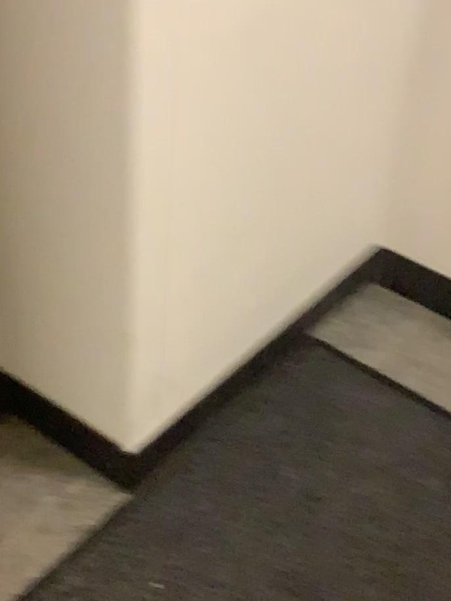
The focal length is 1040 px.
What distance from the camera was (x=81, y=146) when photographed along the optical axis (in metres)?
1.37

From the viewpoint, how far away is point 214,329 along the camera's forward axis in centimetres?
176

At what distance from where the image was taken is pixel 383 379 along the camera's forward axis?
1.97 meters

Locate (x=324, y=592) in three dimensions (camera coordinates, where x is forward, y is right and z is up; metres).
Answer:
(1.61, 0.15, -0.45)

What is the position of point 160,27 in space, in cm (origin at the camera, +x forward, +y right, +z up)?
(127, -8, 33)

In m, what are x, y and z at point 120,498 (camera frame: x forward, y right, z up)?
(1.72, -0.17, -0.33)

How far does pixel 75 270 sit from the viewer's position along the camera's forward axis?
1.52 meters

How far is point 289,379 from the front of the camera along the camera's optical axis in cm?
196

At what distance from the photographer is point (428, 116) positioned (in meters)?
1.93

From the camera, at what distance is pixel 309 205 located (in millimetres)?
1843

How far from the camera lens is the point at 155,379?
1.67m

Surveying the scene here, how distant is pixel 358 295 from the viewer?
2.15 meters
